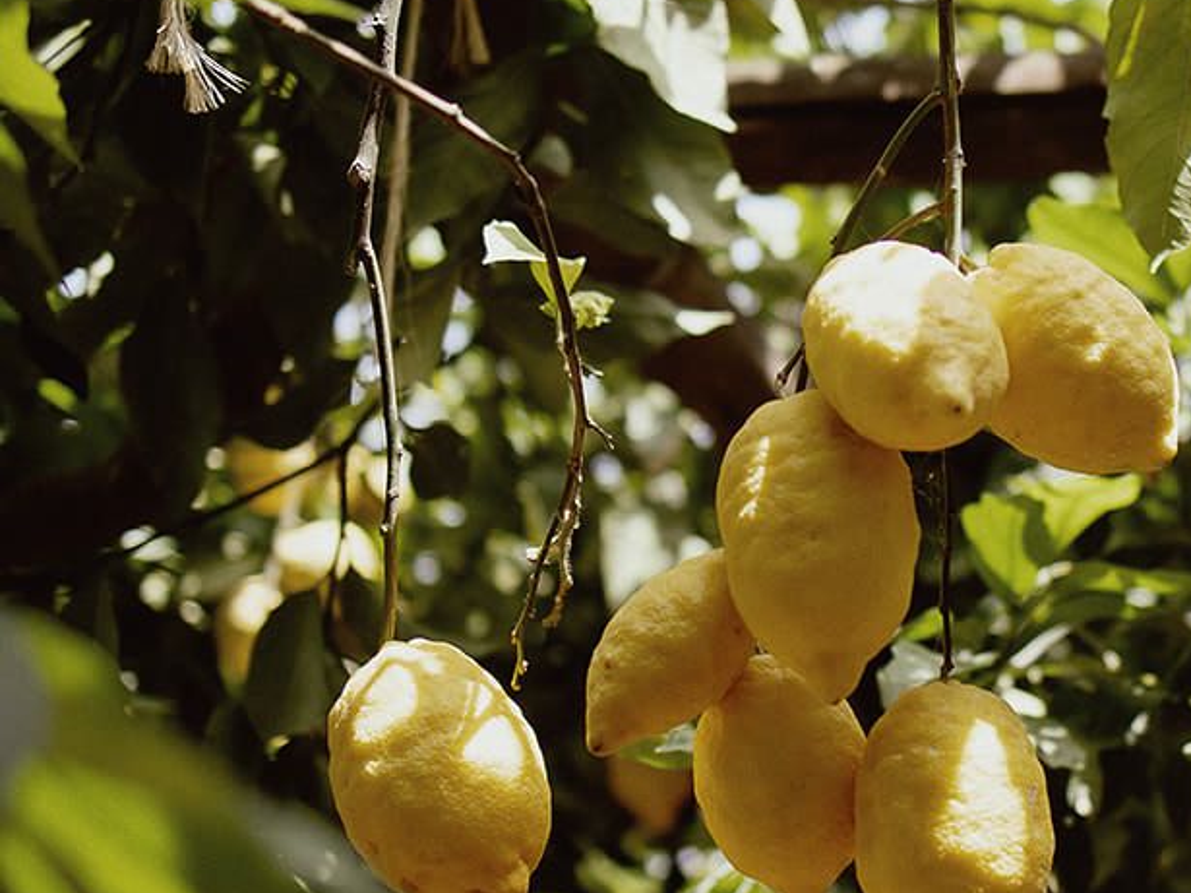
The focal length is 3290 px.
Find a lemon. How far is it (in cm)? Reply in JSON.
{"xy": [816, 539], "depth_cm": 96.9}
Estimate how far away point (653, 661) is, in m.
1.030
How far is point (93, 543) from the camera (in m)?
1.761
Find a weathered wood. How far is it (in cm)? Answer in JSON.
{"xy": [1017, 119], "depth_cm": 190.5}
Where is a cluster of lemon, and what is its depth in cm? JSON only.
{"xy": [856, 589], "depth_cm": 97.1}
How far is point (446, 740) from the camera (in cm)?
99.0
